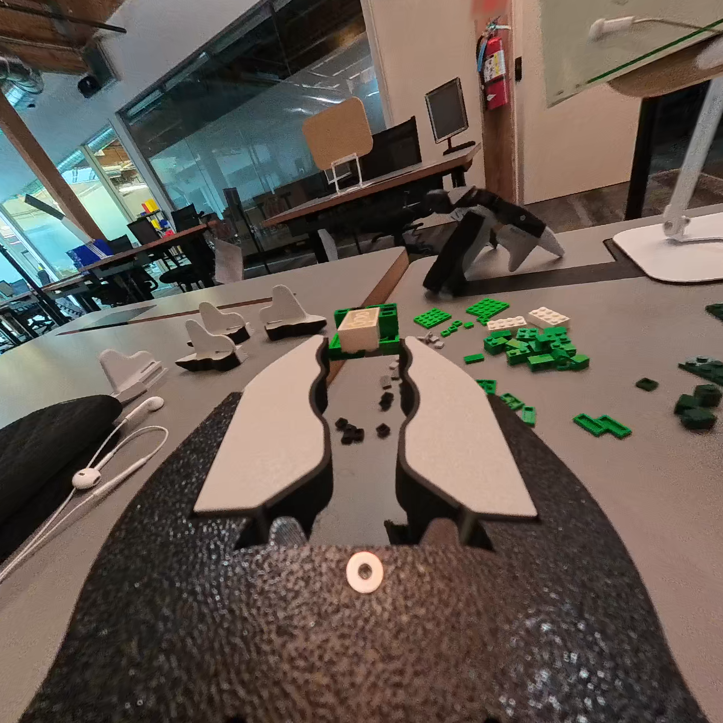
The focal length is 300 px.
Would the spot at pixel (44, 178) be farther from the viewpoint than the spot at pixel (508, 505)? Answer yes or no.
=> yes
Would the spot at pixel (555, 49) be farther from the viewpoint than the spot at pixel (346, 148)? Answer yes or no.
=> no
What depth does the camera see the spot at pixel (28, 56) at? Tell me briefly.
=> Looks like 3.33 metres.
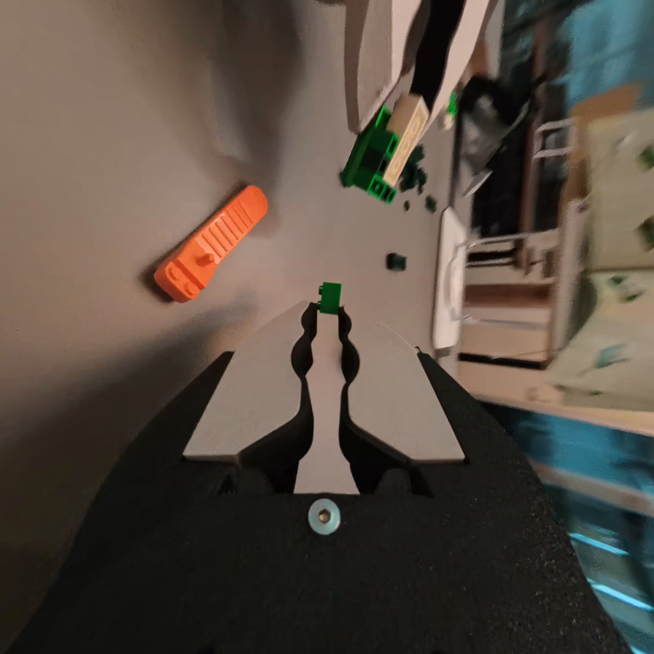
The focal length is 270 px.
Would the spot at pixel (38, 119) be farther from the viewpoint than the spot at pixel (420, 268)? Answer yes or no.
=> no
Would the spot at pixel (340, 503) be farther from the viewpoint than the spot at pixel (30, 330)? Answer yes or no.
=> no
What depth does the camera see the spot at pixel (504, 435) at? Tell me briefly.
=> Looks like 0.07 metres.
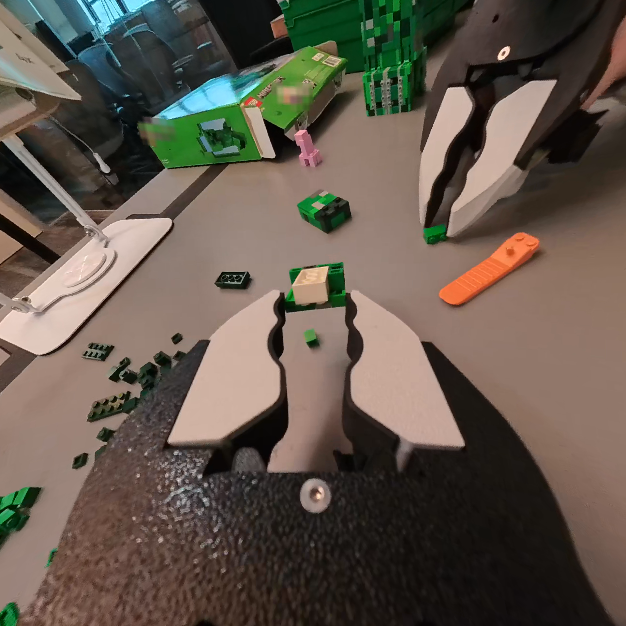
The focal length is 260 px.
Would the spot at pixel (499, 106) be farther from the viewpoint than the spot at pixel (265, 352)? Answer yes or no.
=> yes
Would the spot at pixel (202, 79) be farther from the viewpoint than the spot at pixel (482, 427)? Answer yes or no.
=> yes
What depth does the camera see the spot at pixel (91, 382) at? Tell me briefly.
=> Looks like 0.23 metres.
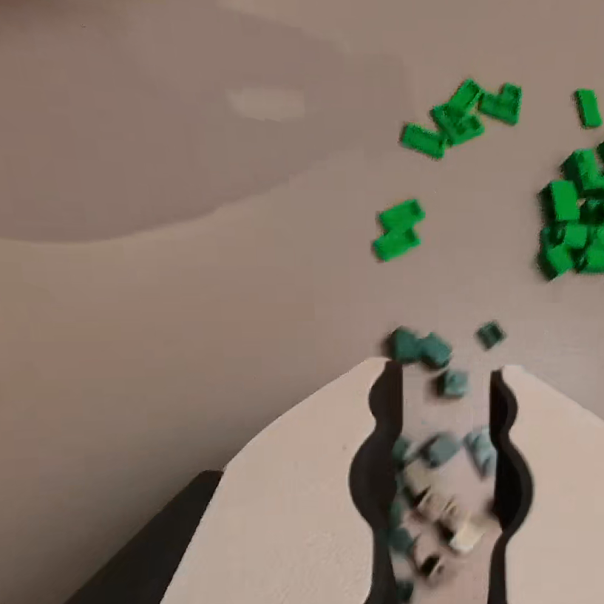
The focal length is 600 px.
Would the spot at pixel (498, 82) be farther from the viewpoint than the spot at pixel (330, 419)? Answer yes or no.
=> yes
Would the spot at pixel (510, 8) be farther from the viewpoint than the spot at pixel (265, 537)? Answer yes or no.
=> yes
What depth does the camera see the spot at pixel (265, 324) at? Tell me briefly.
=> Looks like 0.20 metres.
